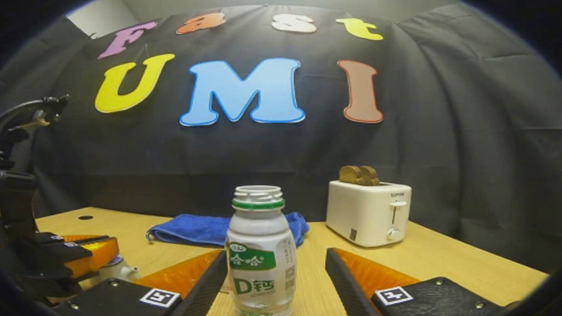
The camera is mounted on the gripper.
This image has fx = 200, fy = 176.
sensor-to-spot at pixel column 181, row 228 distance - 37 centimeters.
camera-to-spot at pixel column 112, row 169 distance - 54 centimeters.
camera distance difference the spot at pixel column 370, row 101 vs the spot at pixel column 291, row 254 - 43 centimeters.
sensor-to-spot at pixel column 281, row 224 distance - 15 centimeters.
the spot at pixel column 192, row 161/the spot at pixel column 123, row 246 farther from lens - The spot at pixel column 192, row 161.
